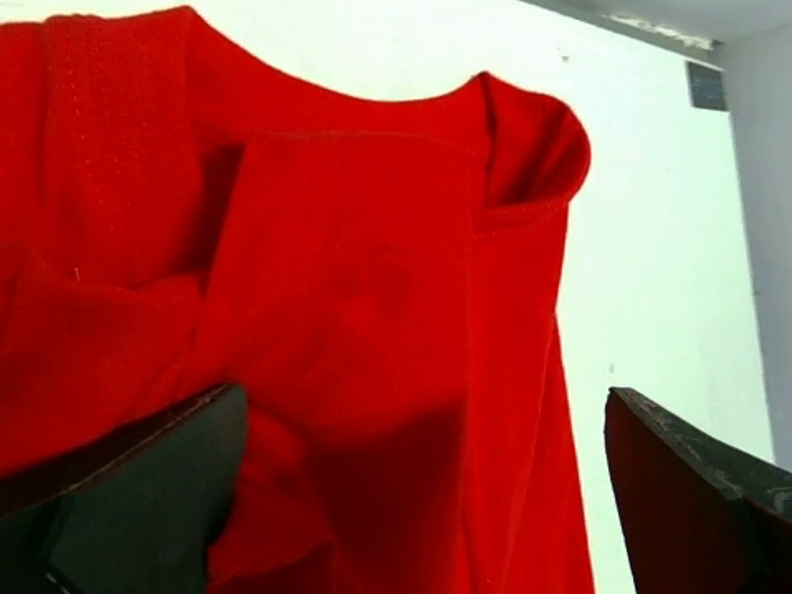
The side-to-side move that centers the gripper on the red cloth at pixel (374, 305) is 0.5 in to the left.
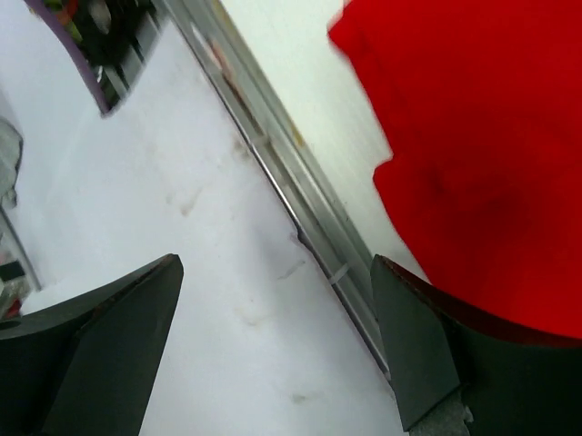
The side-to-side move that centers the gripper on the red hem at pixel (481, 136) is 3.3 in to the right.
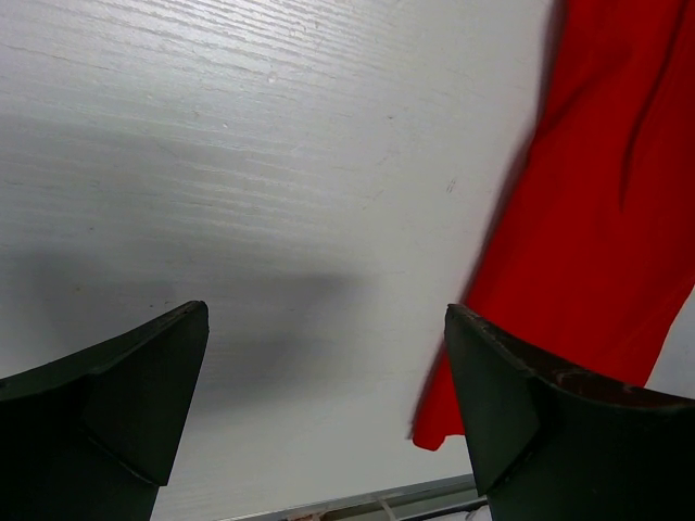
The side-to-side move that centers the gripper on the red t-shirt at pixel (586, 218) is 5.7 in to the right.
